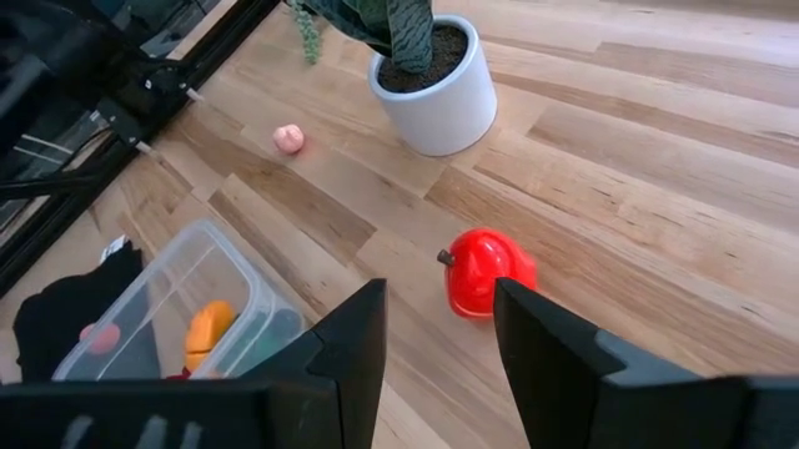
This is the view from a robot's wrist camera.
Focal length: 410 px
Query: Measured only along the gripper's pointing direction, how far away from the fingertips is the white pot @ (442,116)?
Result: The white pot @ (442,116): 0.238 meters.
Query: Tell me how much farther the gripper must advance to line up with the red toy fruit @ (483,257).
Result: I'd say 0.131 meters.
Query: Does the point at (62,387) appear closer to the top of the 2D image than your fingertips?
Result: No.
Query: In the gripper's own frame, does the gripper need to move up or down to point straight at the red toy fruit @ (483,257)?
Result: You'd move down.
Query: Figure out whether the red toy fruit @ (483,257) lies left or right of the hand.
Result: Right, no doubt.
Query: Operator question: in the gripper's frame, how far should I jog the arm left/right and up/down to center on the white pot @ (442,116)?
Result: You'd move 0.018 meters to the right and 0.024 meters up.
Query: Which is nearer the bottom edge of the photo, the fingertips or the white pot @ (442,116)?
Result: The fingertips are closer to the bottom edge than the white pot @ (442,116).
